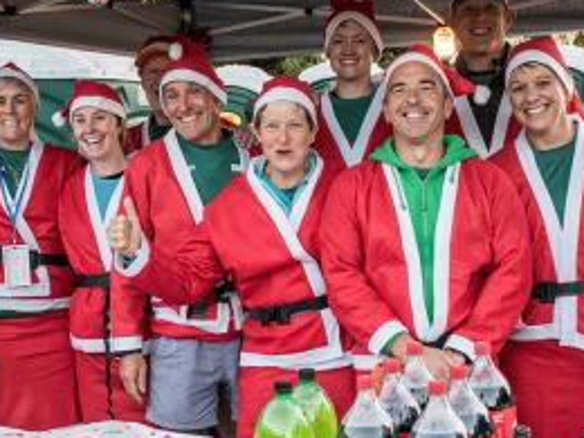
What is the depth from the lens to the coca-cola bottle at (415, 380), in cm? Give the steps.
Edge pixels: (411, 352), (422, 408)
True size parallel to the image plane ≈ 12.5 cm
Size in the image = √((422 − 411)² + (408 − 352)²) = 57 px
Focal length ≈ 990 px
Distance = focal length × true size / size in the image = 990 × 12.5 / 57 = 217.1 cm
